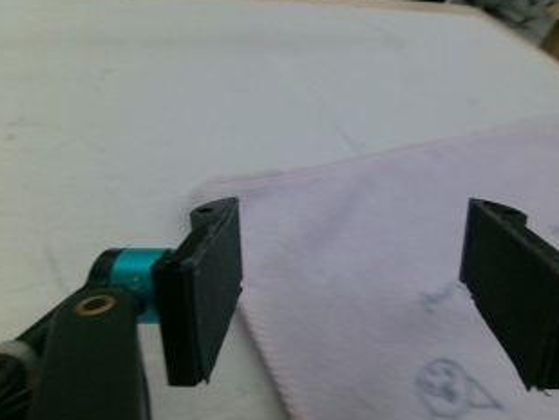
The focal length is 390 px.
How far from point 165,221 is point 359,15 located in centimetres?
28.8

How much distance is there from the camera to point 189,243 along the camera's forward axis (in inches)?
3.14

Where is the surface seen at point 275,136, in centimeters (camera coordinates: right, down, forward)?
(-0.1, -3.7, 20.2)

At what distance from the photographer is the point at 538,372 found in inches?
2.68

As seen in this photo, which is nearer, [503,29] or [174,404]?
[174,404]

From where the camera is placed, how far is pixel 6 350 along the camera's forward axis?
0.07 meters

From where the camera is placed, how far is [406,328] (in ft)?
0.47

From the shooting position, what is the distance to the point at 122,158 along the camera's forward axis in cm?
17.0

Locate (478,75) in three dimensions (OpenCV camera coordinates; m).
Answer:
(0.173, -0.117, 0.325)

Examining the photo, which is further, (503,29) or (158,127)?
(503,29)

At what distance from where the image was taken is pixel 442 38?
0.36 m

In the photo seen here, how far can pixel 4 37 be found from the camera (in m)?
0.21

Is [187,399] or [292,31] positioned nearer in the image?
[187,399]

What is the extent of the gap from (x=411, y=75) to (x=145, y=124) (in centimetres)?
20.2

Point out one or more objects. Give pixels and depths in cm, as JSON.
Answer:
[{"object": "cloth", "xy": [402, 209], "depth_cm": 18.7}]

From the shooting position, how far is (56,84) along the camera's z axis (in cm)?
19.2

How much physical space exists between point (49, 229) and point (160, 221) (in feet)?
0.12

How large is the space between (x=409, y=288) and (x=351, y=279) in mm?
25
